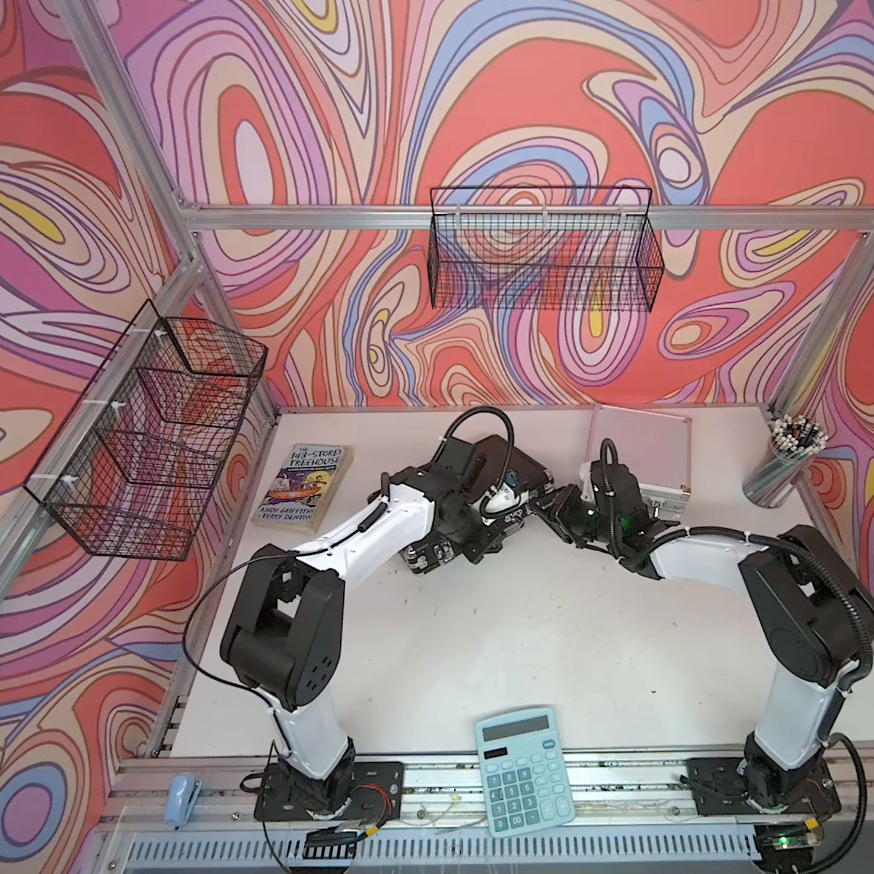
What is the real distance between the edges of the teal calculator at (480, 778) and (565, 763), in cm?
12.1
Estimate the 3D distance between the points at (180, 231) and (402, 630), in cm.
77.1
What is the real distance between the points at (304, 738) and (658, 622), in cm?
58.8
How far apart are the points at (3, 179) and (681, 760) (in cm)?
113.4
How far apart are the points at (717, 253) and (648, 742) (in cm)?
84.7
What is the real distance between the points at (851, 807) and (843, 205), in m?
0.940
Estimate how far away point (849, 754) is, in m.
0.715
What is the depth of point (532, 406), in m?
1.254
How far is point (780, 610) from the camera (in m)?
0.503
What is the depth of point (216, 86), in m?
0.773
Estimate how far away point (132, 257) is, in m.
0.809
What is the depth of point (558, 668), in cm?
85.6
